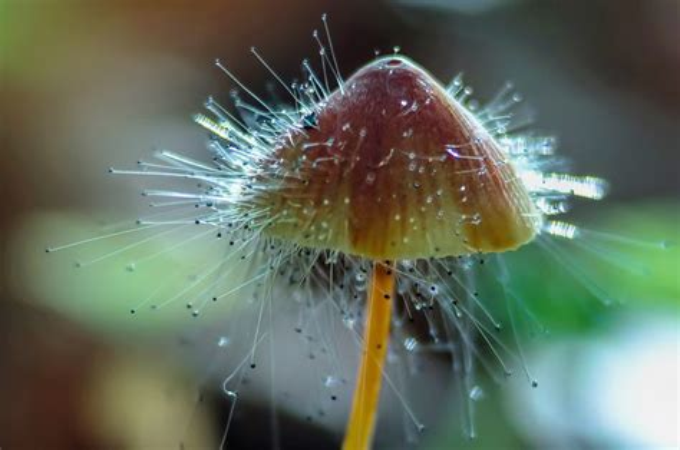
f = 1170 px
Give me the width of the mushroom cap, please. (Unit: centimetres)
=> The width across the mushroom cap works out to 1.3 centimeters.
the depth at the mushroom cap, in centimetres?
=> From the lens, the mushroom cap is about 5.7 centimeters away.
